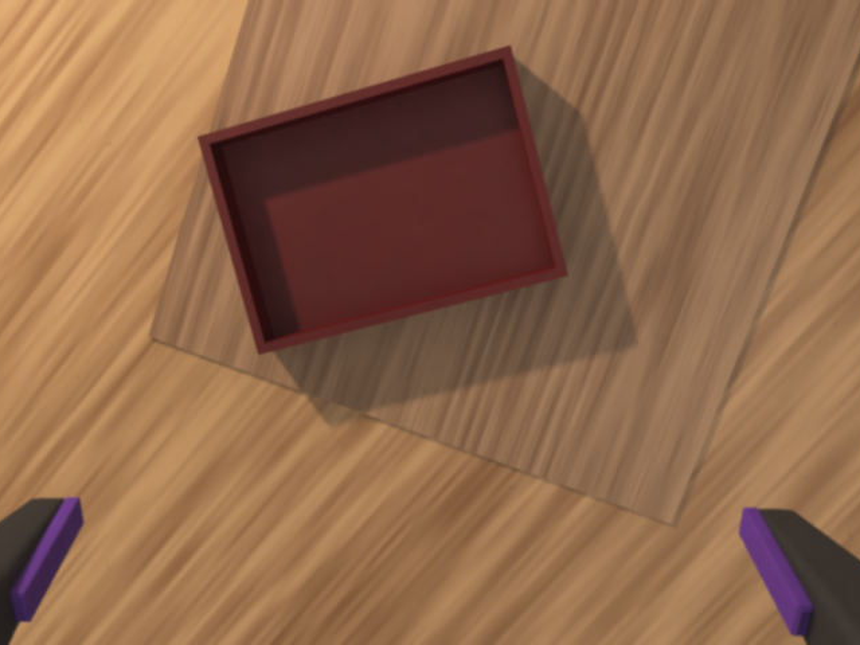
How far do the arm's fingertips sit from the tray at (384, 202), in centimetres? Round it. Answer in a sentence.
The distance separating the tray at (384, 202) from the fingertips is 22 centimetres.
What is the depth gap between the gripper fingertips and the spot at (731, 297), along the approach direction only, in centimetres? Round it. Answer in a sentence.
Projected onto the approach axis, the distance from the fingertips to the spot at (731, 297) comes to 20 centimetres.
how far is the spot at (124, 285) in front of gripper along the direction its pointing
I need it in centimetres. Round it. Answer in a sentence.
In the pointing direction, the distance still to close between the jaws and the spot at (124, 285) is 22 centimetres.
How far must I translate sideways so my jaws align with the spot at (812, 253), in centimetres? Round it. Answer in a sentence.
For the fingers to line up with the spot at (812, 253), the hand should shift 14 centimetres right.
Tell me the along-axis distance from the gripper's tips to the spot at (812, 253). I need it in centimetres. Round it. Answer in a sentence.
For the fingertips to be even with the spot at (812, 253), the arm must advance 20 centimetres.
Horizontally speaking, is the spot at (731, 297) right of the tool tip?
Yes
